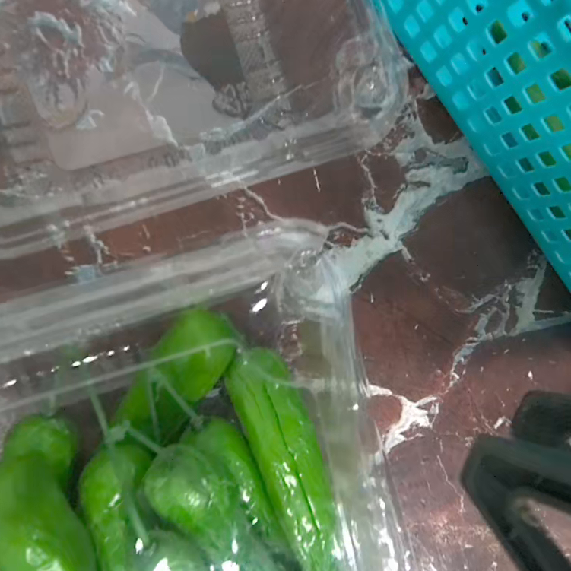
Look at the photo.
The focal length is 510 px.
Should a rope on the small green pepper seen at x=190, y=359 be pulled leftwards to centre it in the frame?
No.
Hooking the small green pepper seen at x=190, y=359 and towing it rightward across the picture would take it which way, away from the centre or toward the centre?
Toward the centre.
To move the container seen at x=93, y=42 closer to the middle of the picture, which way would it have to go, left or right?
Right.
